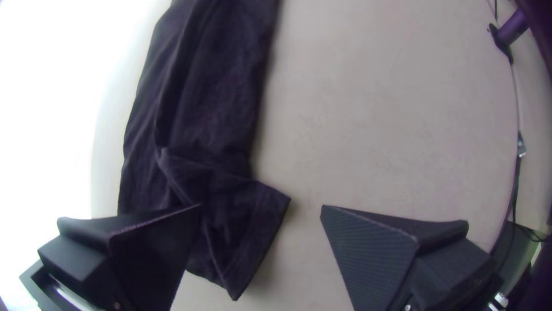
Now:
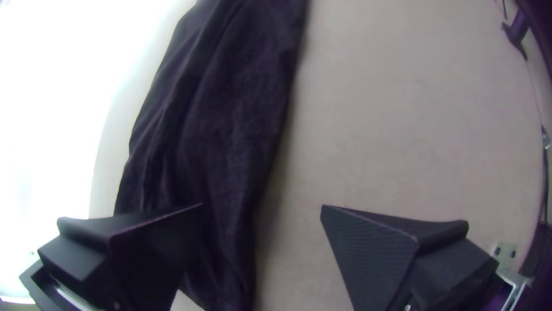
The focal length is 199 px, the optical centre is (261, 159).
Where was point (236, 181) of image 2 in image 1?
[218, 184]
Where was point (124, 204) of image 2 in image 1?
[126, 204]
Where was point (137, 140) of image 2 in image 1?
[131, 146]
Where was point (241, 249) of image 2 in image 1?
[226, 236]
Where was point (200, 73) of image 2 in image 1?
[180, 86]
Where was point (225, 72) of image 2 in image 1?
[201, 85]
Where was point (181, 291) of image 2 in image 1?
[183, 272]
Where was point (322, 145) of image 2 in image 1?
[286, 153]
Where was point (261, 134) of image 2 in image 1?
[236, 144]
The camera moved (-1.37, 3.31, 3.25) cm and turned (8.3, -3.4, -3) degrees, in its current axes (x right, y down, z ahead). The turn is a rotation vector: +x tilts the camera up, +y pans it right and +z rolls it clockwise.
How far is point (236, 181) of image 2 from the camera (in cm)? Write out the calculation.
Match in image 1: (218, 184)
Lens distortion: small
Corrected for the turn = (218, 184) rotated by (-8.3, 3.4, 3) degrees = (227, 212)
Shift in y = 212 - 181 = 31 px
Pixels from centre = 212 - 159 = 53 px
Depth = (focal length · move down - pixels from centre · move ahead) / shift = (199 · 3.31 - 53 · 3.25) / 31 = (658.69 - 172.25) / 31 = 486.44 / 31 = 15.7 cm
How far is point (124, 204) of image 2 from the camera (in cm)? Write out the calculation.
Match in image 1: (126, 204)
Lens distortion: too large to triangulate
Depth by eye ≈ 22.5 cm
